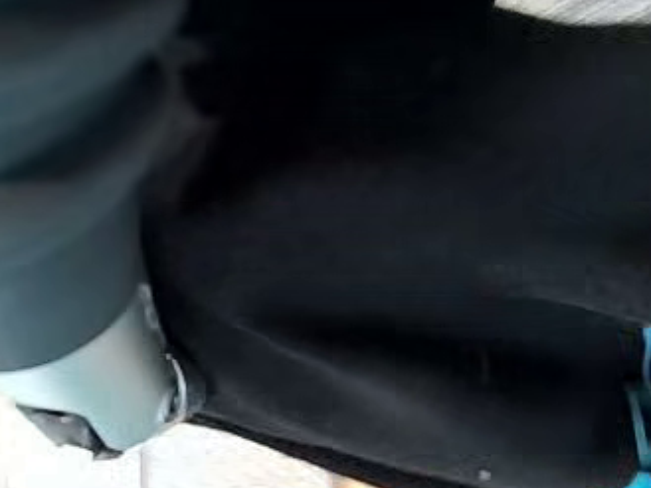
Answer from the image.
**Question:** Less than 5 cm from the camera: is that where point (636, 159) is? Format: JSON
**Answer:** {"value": false}

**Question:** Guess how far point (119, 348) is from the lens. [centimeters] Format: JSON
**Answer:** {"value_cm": 9.3}

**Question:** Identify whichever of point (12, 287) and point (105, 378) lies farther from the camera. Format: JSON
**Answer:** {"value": "point (105, 378)"}

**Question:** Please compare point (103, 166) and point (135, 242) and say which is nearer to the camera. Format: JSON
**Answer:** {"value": "point (103, 166)"}

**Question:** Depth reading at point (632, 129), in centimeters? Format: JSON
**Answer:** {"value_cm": 8.5}

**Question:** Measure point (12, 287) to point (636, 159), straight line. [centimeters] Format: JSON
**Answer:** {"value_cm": 8.4}

